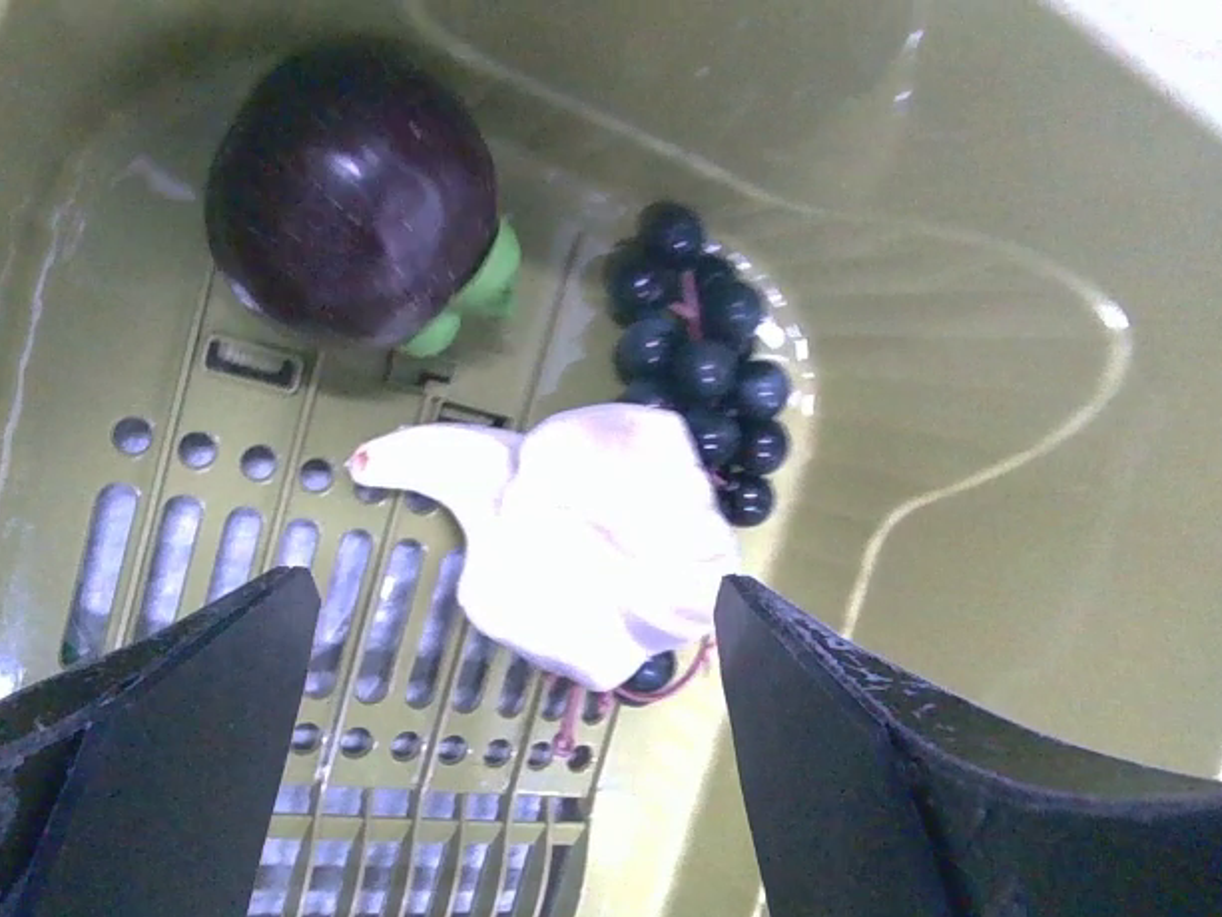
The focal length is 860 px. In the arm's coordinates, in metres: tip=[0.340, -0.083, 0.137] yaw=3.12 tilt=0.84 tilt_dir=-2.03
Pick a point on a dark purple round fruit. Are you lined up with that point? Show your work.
Dark purple round fruit: pixel (349, 194)
Going straight down, the gripper lands at: (360, 488)
Error right in the image ~ -0.014 m
Error up in the image ~ 0.073 m
Image right, in the arm's axes = (cos(yaw), sin(yaw)) = (cos(3.12), sin(3.12)) = (-1.000, 0.022)
Image up, in the arm's axes = (-sin(yaw), cos(yaw)) = (-0.022, -1.000)
Move = error right * image right + error up * image up = -0.014 * (-1.000, 0.022) + 0.073 * (-0.022, -1.000) = (0.012, -0.073) m
Goal = tip + move = (0.340, -0.083) + (0.012, -0.073) = (0.352, -0.156) m
Length of the move = sqrt(0.012**2 + (-0.073)**2) = 0.074 m
Lined up (within 0.02 m)? 0.074 >= 0.02, so no
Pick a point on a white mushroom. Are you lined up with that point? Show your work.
White mushroom: pixel (593, 541)
Going straight down, the gripper lands at: (360, 488)
Error right in the image ~ 0.046 m
Error up in the image ~ -0.008 m
Image right, in the arm's axes = (cos(yaw), sin(yaw)) = (cos(3.12), sin(3.12)) = (-1.000, 0.022)
Image up, in the arm's axes = (-sin(yaw), cos(yaw)) = (-0.022, -1.000)
Move = error right * image right + error up * image up = 0.046 * (-1.000, 0.022) + (-0.008) * (-0.022, -1.000) = (-0.046, 0.009) m
Goal = tip + move = (0.340, -0.083) + (-0.046, 0.009) = (0.294, -0.074) m
Length of the move = sqrt((-0.046)**2 + 0.009**2) = 0.047 m
Lined up (within 0.02 m)? 0.047 >= 0.02, so no
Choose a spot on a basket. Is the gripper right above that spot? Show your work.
Basket: pixel (1101, 399)
Going straight down, the gripper lands at: (360, 488)
Error right in the image ~ 0.185 m
Error up in the image ~ 0.029 m
Image right, in the arm's axes = (cos(yaw), sin(yaw)) = (cos(3.12), sin(3.12)) = (-1.000, 0.022)
Image up, in the arm's axes = (-sin(yaw), cos(yaw)) = (-0.022, -1.000)
Move = error right * image right + error up * image up = 0.185 * (-1.000, 0.022) + 0.029 * (-0.022, -1.000) = (-0.186, -0.025) m
Goal = tip + move = (0.340, -0.083) + (-0.186, -0.025) = (0.154, -0.108) m
Length of the move = sqrt((-0.186)**2 + (-0.025)**2) = 0.188 m
Lined up (within 0.02 m)? 0.188 >= 0.02, so no
